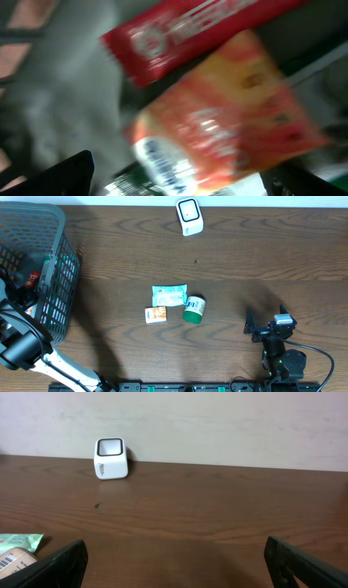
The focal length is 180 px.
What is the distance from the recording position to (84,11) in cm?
8.0

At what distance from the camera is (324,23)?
0.244 ft

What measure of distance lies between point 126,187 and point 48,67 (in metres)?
0.103

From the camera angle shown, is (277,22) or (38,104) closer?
(277,22)

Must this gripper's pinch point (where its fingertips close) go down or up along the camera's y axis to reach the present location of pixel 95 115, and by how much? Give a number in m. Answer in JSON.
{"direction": "up", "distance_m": 0.022}

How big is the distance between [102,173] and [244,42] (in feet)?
0.463

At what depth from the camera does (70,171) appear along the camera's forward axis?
78 mm

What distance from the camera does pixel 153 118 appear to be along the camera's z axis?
3.12 inches

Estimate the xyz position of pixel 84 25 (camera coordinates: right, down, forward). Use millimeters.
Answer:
(-44, -35, 84)

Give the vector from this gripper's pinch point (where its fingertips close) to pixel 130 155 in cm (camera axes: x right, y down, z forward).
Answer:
(-3.2, 0.7, 3.3)

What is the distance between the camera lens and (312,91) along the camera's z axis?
81 millimetres

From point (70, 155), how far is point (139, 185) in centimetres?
6.0

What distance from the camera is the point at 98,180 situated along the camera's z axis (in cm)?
14.6

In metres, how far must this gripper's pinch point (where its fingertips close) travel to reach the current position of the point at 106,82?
0.059

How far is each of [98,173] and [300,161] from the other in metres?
0.142

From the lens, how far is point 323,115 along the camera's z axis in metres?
0.083

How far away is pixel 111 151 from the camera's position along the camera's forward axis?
13.0 centimetres

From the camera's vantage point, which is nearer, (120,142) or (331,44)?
(331,44)

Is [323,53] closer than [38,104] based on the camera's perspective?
Yes

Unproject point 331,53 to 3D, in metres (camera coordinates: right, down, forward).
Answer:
(0.067, -0.019, 0.075)

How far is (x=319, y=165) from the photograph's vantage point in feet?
0.299

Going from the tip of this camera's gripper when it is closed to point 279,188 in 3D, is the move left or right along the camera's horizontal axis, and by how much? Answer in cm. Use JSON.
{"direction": "right", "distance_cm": 4.9}

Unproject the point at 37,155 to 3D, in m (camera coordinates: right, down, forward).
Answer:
(-0.110, 0.045, 0.138)

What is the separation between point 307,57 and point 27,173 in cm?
19.7
